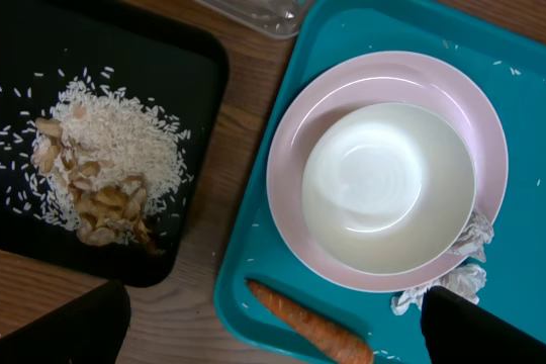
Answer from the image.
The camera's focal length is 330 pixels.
Q: how much sideways and how much vertical for the gripper to target the black tray @ 18,36
Give it in mm. Number only. Count right and down as positive.
A: [-192, -63]
Q: Tell me the sideways distance I'd have to cover to line up with the white tissue @ 476,236. Give it in mm. Number only. Positive means right.
A: 147
Q: Which direction and how far sideways to align the fingertips with the teal tray @ 540,293 in mm? Number only. Count right as positive.
A: 238
Q: What forward advance puts the fingertips level with the black tray @ 18,36 in mm? Number only.
A: 194
Q: Would the hand remain short of the white tissue @ 476,236 following a 310 mm forward move along its axis?
A: no
